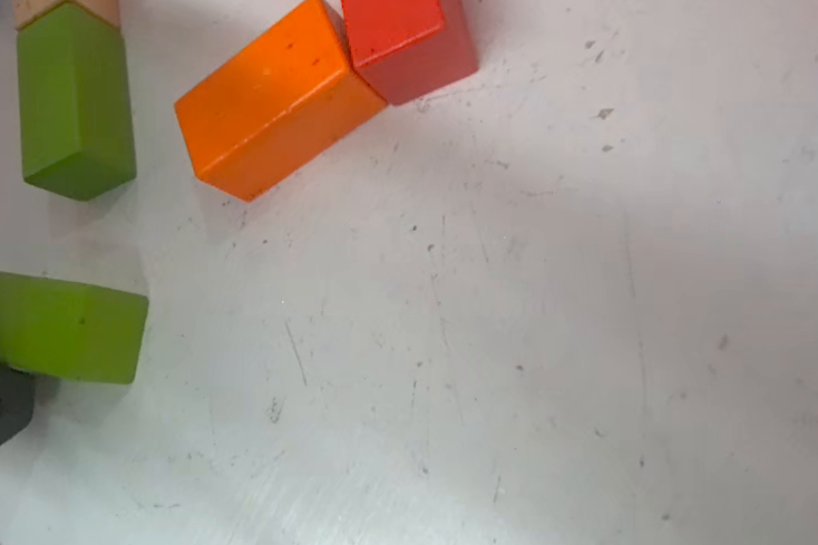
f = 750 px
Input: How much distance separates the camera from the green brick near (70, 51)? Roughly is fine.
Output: 28 cm.
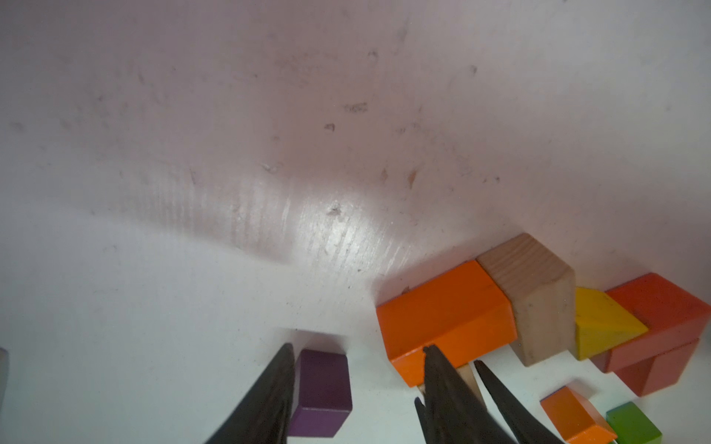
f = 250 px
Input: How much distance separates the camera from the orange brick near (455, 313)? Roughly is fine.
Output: 11 cm.
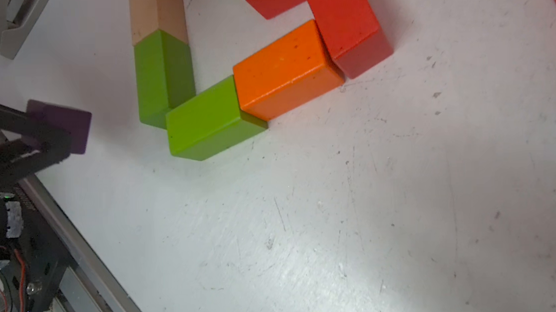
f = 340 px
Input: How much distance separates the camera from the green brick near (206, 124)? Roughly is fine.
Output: 22 cm.
